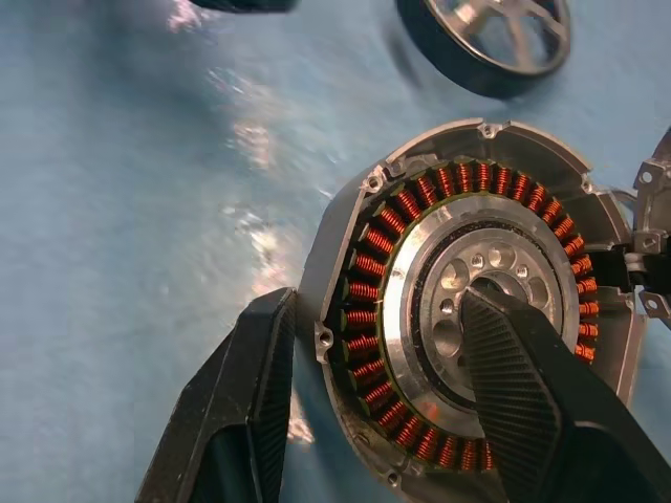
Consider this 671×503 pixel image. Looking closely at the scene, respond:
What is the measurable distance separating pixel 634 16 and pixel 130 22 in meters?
0.257

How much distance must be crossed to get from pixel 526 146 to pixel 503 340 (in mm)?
63

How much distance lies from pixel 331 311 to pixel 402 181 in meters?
0.039

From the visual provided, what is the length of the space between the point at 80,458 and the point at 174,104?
12.6 cm

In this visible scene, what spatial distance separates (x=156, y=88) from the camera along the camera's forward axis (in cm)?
16.4

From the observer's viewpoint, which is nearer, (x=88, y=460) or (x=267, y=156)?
(x=88, y=460)

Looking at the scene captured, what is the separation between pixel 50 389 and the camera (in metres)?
0.118

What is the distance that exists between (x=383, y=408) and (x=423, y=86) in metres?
0.144

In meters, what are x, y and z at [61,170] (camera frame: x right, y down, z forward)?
(-0.095, -0.030, 0.143)

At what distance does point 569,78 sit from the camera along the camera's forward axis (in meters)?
0.199

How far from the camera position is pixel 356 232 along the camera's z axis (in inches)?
4.15

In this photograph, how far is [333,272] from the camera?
0.096 metres

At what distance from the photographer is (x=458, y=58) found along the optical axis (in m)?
0.174

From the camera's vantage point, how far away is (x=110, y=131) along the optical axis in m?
0.152

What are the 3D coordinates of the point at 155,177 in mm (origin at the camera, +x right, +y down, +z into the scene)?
(-63, -28, 148)

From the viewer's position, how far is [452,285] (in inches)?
4.17

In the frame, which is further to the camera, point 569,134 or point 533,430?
point 569,134

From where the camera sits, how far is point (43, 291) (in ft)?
0.418

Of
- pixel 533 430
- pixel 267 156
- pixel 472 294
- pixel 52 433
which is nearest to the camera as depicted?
pixel 533 430

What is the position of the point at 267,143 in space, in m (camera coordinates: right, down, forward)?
(-0.025, -0.044, 0.162)

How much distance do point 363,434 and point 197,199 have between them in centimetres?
9.7

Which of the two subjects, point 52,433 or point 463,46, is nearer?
point 52,433

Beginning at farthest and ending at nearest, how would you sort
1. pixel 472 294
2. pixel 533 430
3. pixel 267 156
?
pixel 267 156 → pixel 472 294 → pixel 533 430
